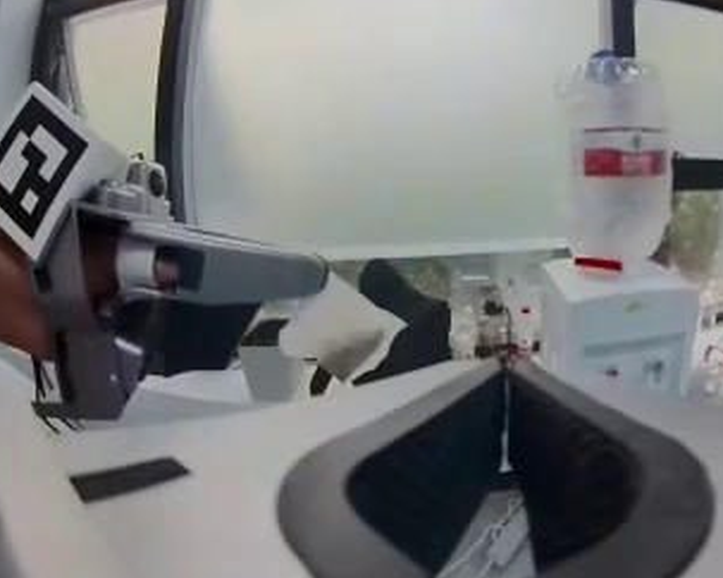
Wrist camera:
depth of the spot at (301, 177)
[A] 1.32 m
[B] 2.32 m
[A]
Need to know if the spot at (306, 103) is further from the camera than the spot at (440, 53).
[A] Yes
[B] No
[A]
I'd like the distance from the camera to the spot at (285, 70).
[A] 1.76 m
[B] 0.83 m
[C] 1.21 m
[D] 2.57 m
[C]
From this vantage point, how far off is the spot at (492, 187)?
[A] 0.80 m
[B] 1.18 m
[B]
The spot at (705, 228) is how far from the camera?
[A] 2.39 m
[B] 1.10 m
[B]
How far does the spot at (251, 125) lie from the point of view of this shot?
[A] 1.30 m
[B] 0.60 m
[A]
